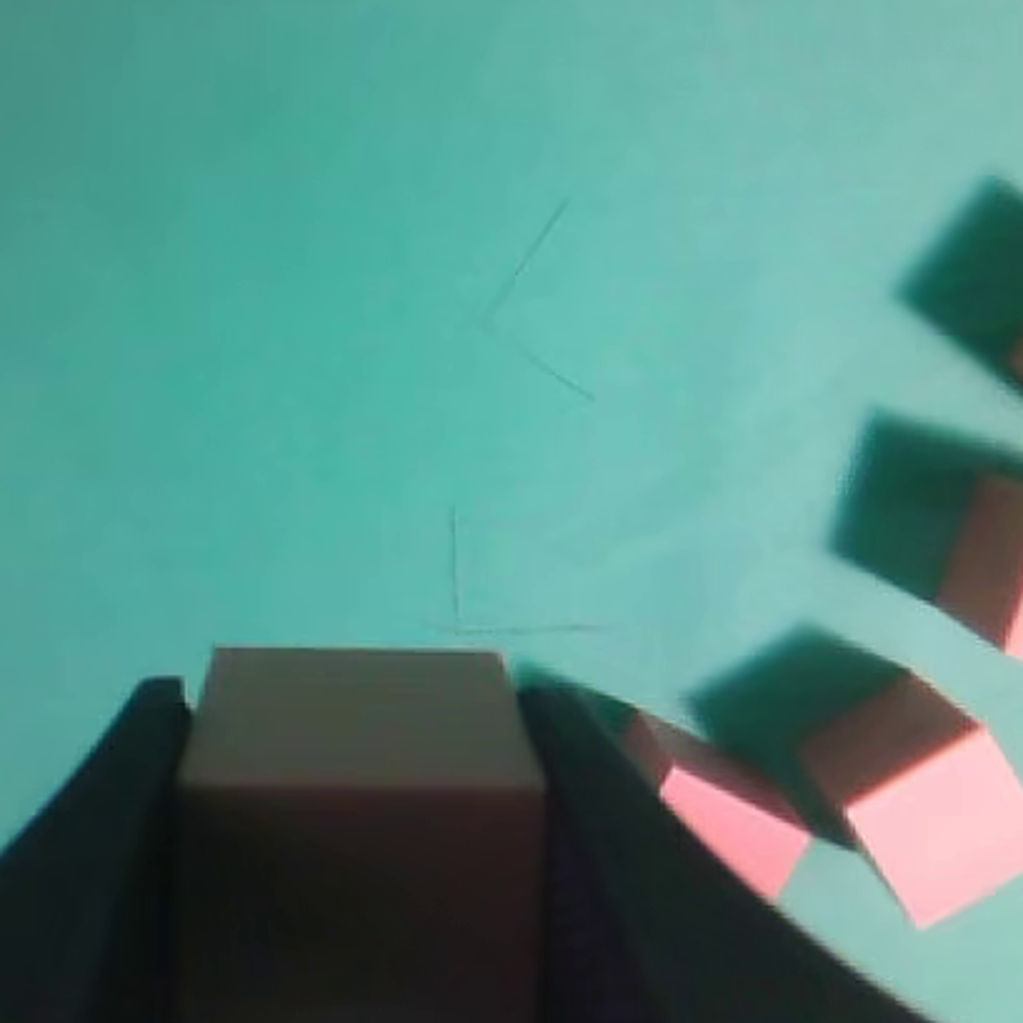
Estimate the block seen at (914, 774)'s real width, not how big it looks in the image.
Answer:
3.2 cm.
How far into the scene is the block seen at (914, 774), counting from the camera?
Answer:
23.2 cm.
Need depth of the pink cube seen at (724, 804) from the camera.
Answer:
23.7 cm.
